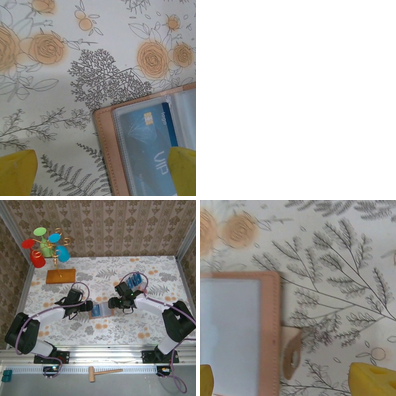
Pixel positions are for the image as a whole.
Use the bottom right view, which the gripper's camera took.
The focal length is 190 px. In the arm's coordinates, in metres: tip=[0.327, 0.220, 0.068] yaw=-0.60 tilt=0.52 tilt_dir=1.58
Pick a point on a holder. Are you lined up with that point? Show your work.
Holder: pixel (270, 340)
Going straight down, the gripper lands at: (301, 347)
Offset right in the picture ~ -0.022 m
Offset up in the picture ~ 0.006 m
Picture right, in the arm's axes = (cos(yaw), sin(yaw)) = (cos(-0.60), sin(-0.60)) = (0.825, -0.565)
Picture up, in the arm's axes = (-sin(yaw), cos(yaw)) = (0.565, 0.825)
Move = offset right * picture right + offset up * picture up = -0.022 * (0.825, -0.565) + 0.006 * (0.565, 0.825) = (-0.015, 0.017) m
Goal = tip + move = (0.327, 0.220) + (-0.015, 0.017) = (0.312, 0.237) m
Distance to move = sqrt((-0.015)**2 + 0.017**2) = 0.023 m
Lined up (within 0.02 m)? 0.023 >= 0.02, so no
